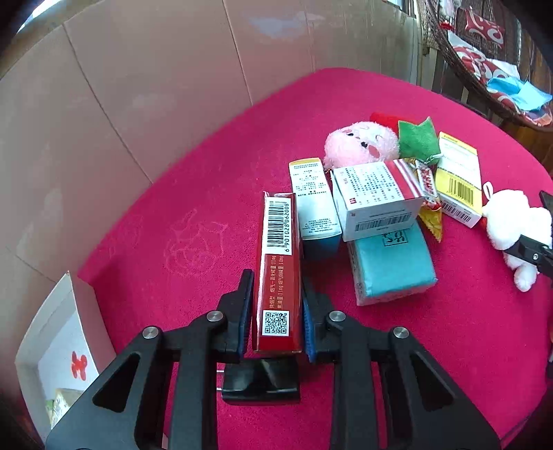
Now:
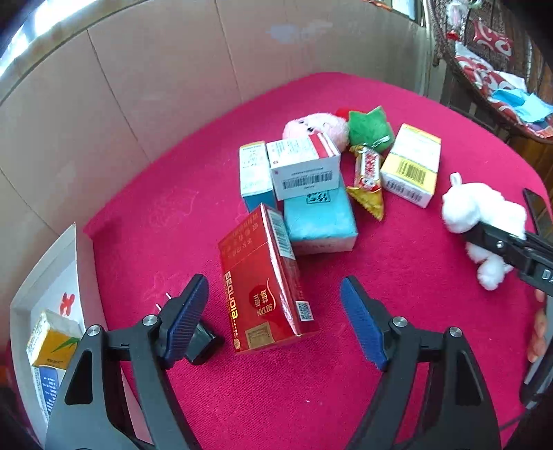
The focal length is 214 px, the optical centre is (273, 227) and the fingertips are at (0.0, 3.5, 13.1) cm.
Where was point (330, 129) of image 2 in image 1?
[385, 144]
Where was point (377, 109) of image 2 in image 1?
[427, 121]
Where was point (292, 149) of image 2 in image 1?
[370, 182]
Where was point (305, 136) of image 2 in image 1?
[380, 165]
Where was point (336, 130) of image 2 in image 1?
[390, 145]
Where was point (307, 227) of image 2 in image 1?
[389, 277]
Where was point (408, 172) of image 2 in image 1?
[458, 192]
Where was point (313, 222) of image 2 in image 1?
[394, 270]
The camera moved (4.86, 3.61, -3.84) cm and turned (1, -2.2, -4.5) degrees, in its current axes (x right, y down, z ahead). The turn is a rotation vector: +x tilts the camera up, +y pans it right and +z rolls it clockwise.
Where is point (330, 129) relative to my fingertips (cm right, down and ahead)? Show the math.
Match in image 1: (385, 144)
Lens distortion: too large to triangulate
Estimated depth ~ 19.3 cm
Right of the camera ~ 5.7 cm
Down from the camera ~ -9.7 cm
Offset = (right, down, depth) - fingertips = (5.7, -9.7, 19.3) - (0.0, 3.5, 13.1) = (5.7, -13.2, 6.2) cm
Would the fingertips close on that exact spot? no
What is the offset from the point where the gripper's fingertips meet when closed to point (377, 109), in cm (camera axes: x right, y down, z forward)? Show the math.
Match in image 1: (427, 121)
Lens distortion: too large to triangulate
Estimated depth ~ 18.2 cm
Right of the camera ~ 11.0 cm
Down from the camera ~ -12.4 cm
Offset = (right, down, depth) - fingertips = (11.0, -12.4, 18.2) - (0.0, 3.5, 13.1) = (11.0, -15.9, 5.1) cm
Would the fingertips close on that exact spot? no
